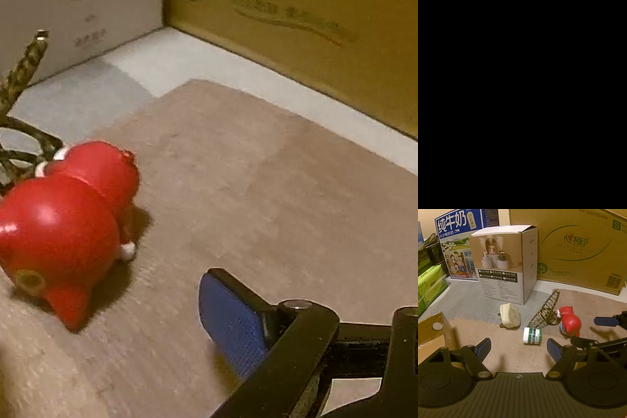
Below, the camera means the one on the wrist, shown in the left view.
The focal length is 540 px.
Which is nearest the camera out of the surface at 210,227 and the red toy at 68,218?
the red toy at 68,218
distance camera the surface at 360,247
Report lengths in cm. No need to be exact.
24cm
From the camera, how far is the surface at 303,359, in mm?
82mm
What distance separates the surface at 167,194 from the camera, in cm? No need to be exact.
25cm
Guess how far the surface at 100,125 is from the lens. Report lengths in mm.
276mm
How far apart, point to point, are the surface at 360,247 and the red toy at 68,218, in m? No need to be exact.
0.13m
